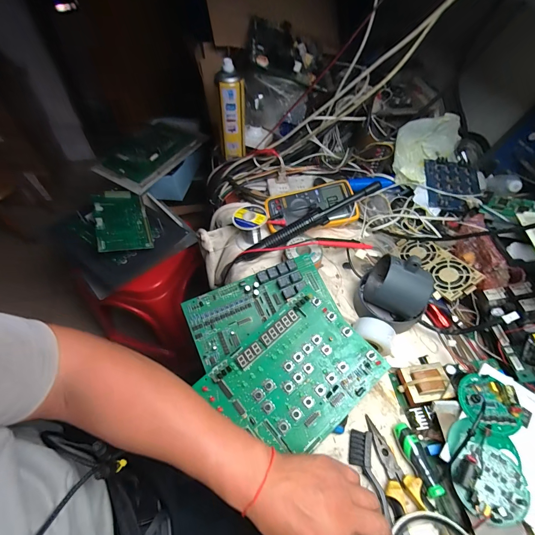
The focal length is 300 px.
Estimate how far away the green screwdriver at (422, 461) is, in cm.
36.4
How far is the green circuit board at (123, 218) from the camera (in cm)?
74.1
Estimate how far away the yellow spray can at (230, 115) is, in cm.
69.0
